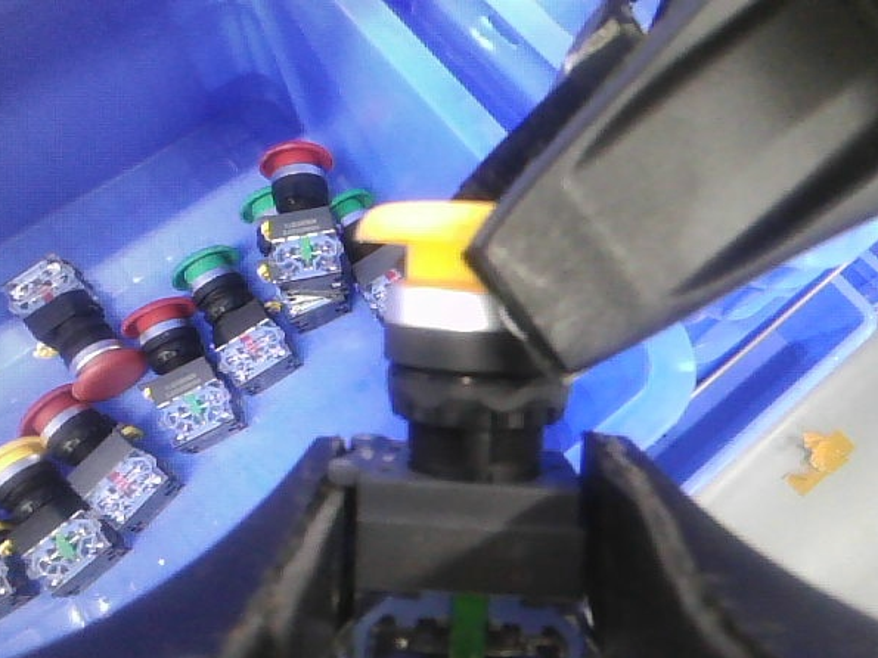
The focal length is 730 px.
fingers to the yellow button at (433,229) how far roughly 48 millimeters
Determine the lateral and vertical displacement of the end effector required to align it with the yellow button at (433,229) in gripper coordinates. left by 4 millimeters, up by 48 millimeters
